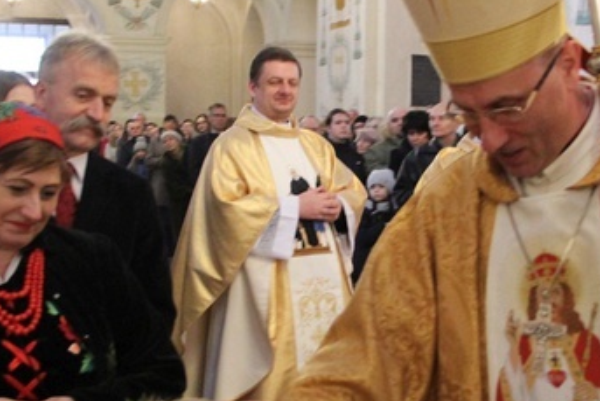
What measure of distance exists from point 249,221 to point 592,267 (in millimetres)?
3056

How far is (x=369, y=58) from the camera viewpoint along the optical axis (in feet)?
46.9

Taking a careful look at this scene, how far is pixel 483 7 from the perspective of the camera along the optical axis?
1.93 meters

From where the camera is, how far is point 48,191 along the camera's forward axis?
236cm

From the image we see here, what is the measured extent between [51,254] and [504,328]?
0.99 m

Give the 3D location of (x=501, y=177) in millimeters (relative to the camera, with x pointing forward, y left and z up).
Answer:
(2120, -391, 44)

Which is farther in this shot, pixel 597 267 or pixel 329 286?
pixel 329 286

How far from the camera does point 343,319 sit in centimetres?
214

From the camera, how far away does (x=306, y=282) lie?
16.9 ft

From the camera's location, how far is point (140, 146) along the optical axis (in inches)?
516

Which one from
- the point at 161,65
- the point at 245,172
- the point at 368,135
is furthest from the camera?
the point at 161,65

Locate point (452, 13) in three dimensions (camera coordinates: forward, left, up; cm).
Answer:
(197, -27, 34)

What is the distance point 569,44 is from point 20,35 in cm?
2272

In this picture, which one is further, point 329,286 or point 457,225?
point 329,286

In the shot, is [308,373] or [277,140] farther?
[277,140]

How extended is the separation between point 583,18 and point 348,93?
701 cm

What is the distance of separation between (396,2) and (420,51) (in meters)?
0.72

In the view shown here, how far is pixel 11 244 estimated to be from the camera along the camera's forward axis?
2.33 meters

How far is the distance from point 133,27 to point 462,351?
1810 cm

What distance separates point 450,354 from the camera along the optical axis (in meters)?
2.08

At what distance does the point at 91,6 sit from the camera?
1958 centimetres

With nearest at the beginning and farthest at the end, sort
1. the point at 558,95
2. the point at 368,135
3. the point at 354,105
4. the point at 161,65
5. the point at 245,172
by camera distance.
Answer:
1. the point at 558,95
2. the point at 245,172
3. the point at 368,135
4. the point at 354,105
5. the point at 161,65

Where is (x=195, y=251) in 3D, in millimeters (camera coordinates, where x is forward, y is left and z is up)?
(5046, 478, -233)
